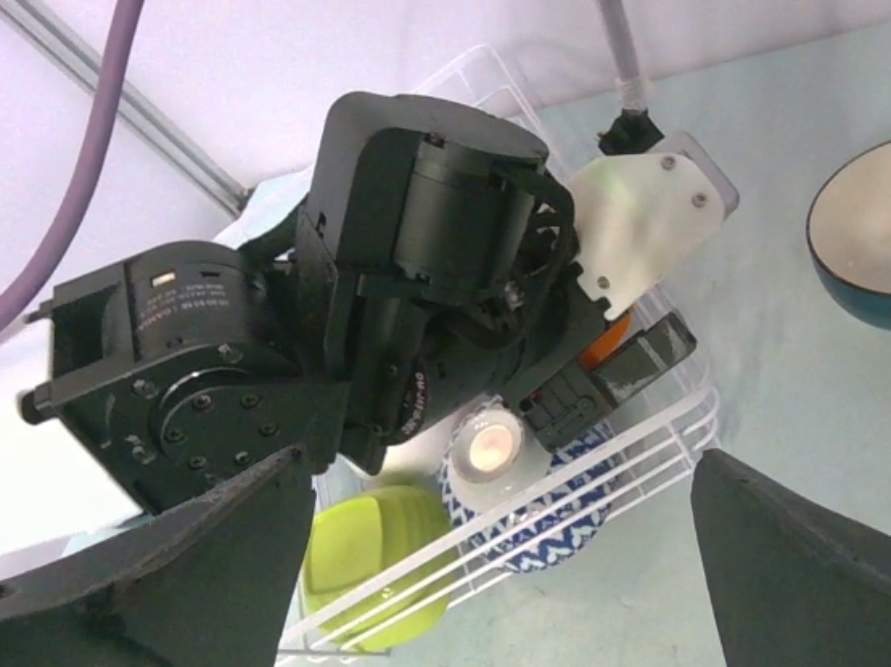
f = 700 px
gap fingertips the small label near (164, 283) ... 137 mm.
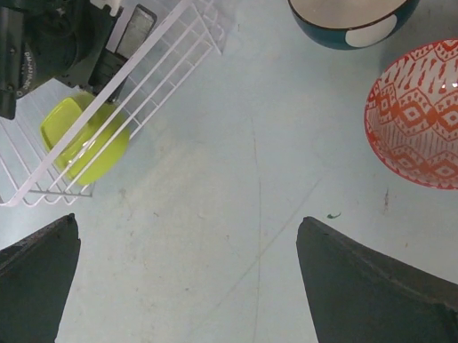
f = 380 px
gap fingertips the dark blue bowl near (355, 2) ... 335 mm.
